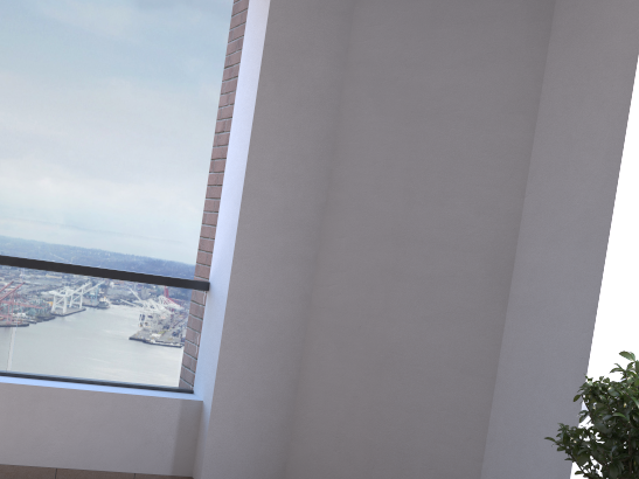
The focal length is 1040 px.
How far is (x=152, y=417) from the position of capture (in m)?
5.17

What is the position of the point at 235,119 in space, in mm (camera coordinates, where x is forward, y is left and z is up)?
(5423, 441, 624)

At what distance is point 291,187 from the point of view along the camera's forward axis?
525 cm

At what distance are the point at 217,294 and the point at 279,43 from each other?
1.30 meters

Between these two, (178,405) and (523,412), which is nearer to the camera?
(523,412)

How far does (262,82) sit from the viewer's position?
16.9 ft

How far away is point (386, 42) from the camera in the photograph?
17.2ft

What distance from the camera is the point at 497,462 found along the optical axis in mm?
4828

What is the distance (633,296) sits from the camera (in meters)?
4.40

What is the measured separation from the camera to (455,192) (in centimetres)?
507

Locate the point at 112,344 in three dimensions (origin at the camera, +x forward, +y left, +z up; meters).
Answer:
(5.28, 1.07, -0.54)

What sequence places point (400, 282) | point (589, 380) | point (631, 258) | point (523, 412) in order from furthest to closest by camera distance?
point (400, 282) → point (523, 412) → point (631, 258) → point (589, 380)

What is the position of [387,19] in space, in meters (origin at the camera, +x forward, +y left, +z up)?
(5.26, -0.33, 1.09)

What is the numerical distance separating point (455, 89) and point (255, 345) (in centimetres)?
159

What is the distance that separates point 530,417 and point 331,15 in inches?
86.6

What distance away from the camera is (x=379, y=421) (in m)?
5.14

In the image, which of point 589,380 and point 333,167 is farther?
point 333,167

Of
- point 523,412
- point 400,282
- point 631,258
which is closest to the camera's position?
point 631,258

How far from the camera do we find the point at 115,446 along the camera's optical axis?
201 inches

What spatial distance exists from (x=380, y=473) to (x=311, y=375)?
1.97 feet

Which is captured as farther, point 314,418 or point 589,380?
point 314,418

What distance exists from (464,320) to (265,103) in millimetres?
1442

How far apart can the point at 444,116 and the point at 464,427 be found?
1.50 meters
